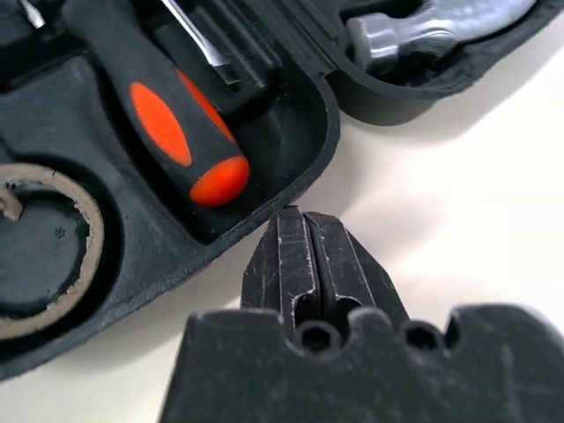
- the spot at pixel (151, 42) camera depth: 0.13 m
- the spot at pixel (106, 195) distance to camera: 0.12 m
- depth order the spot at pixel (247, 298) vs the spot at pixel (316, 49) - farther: the spot at pixel (316, 49)
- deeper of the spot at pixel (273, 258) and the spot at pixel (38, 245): the spot at pixel (38, 245)
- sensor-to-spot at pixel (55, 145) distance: 0.13 m
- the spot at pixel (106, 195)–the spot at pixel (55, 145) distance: 0.03 m
